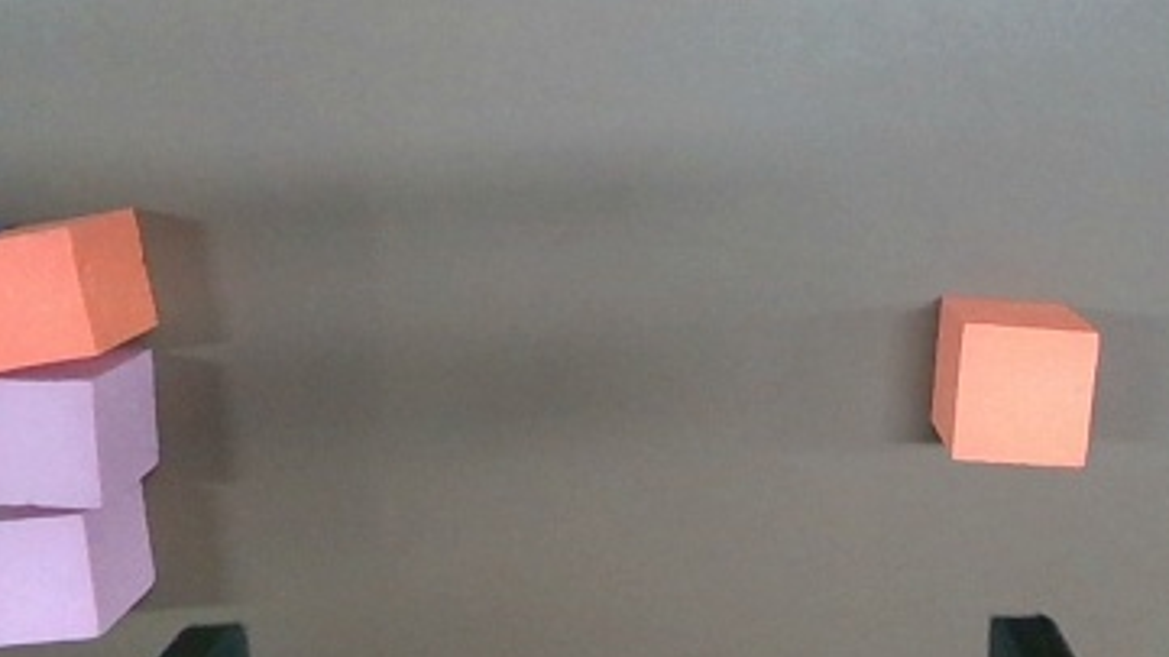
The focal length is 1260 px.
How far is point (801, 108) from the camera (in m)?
0.592
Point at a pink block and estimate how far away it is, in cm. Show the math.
Location: (40, 574)
Opposite edges: (44, 512), (66, 639)
Apparent size = sqrt((66 - 44)**2 + (639 - 512)**2) = 129 px
Real size ~ 6.0 cm
Depth = focal length * real size / apparent size = 1260 * 6.0 / 129 = 58.6 cm
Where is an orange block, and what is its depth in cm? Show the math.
Location: (46, 292)
Opposite edges: (36, 228), (64, 361)
Apparent size = sqrt((64 - 36)**2 + (361 - 228)**2) = 136 px
Real size ~ 6.0 cm
Depth = focal length * real size / apparent size = 1260 * 6.0 / 136 = 55.6 cm
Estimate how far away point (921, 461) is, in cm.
61.1
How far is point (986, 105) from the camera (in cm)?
58.9
